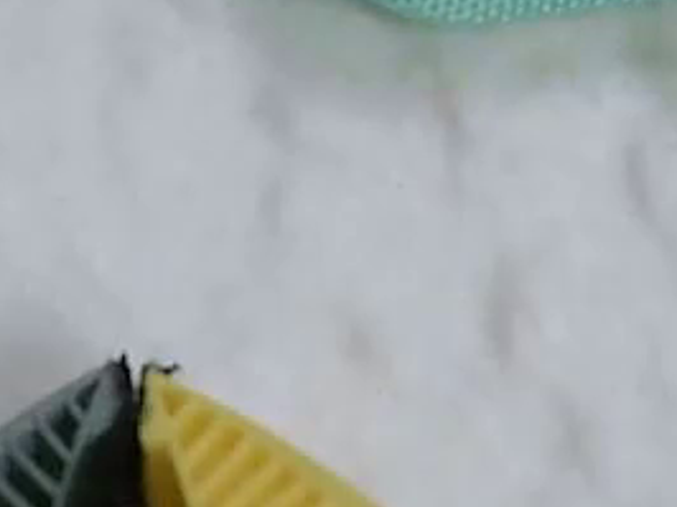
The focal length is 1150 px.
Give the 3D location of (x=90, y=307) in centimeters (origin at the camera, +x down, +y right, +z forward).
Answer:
(0.7, -3.4, 15.7)

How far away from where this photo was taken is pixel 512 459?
0.506 feet

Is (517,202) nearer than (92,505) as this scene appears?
No

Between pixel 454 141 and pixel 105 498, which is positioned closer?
pixel 105 498

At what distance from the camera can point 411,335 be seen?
0.513ft

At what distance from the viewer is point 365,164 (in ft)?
0.52

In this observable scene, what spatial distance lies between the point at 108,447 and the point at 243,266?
0.04 metres

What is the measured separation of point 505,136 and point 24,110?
0.07 m

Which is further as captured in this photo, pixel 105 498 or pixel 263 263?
pixel 263 263

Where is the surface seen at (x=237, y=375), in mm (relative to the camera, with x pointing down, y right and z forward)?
(17, -14, 156)

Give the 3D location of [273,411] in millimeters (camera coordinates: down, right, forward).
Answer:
(21, -9, 155)

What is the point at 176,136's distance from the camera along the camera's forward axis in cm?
16.0

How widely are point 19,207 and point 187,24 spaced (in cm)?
3.5

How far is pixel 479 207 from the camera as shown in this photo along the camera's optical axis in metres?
0.16

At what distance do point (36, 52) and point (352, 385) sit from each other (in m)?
0.07

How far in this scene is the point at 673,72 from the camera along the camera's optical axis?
0.528 feet

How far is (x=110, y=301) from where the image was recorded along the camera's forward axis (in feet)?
0.52

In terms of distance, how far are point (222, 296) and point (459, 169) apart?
0.04 metres

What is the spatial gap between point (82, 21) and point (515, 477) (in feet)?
0.28

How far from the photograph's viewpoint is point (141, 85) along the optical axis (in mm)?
161

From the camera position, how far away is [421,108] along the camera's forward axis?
0.526ft
